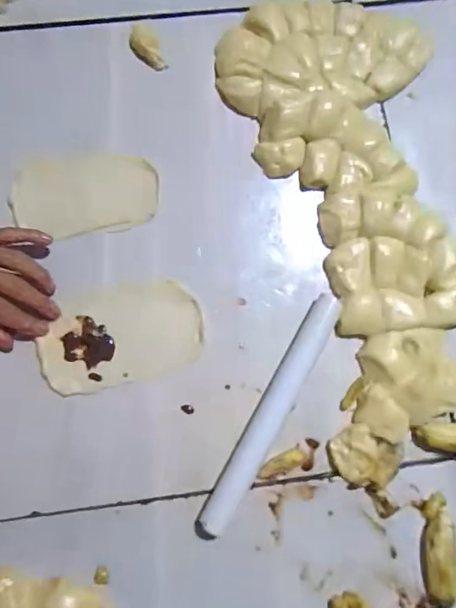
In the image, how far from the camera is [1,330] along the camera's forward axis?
428mm

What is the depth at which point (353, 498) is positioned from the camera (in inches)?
17.64

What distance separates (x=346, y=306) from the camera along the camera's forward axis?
18.26 inches

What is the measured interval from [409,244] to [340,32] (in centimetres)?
24.6

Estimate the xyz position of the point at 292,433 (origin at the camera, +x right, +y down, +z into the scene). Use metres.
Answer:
(0.060, 0.120, 0.452)

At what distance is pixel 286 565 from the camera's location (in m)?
0.43

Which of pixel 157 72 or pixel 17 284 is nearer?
pixel 17 284

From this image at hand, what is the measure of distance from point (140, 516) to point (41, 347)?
0.18 metres

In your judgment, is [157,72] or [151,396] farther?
[157,72]

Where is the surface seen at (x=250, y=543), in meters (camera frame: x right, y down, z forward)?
(0.019, 0.212, 0.436)

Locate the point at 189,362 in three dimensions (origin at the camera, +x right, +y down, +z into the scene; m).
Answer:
(-0.038, 0.056, 0.457)

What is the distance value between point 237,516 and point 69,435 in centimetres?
17.0

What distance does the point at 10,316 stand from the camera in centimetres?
41.9

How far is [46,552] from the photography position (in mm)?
427

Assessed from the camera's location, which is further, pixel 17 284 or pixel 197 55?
pixel 197 55

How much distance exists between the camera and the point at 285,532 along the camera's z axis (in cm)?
43.8

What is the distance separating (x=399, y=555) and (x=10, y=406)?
1.229 ft

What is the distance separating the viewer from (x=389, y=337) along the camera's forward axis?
0.46 m

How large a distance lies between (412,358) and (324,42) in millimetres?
342

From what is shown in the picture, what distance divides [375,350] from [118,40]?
0.42 m

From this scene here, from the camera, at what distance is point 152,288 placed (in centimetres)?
46.5
